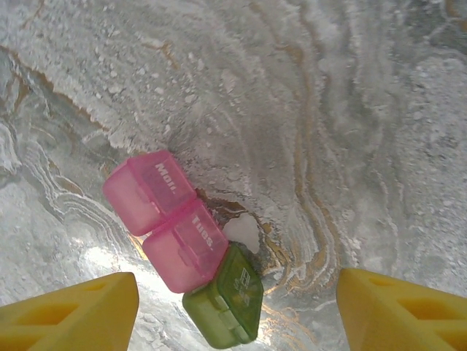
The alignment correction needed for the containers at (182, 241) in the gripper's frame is 0.8 inches left and 0.0 inches up.
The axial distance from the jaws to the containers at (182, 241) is 0.8 inches.
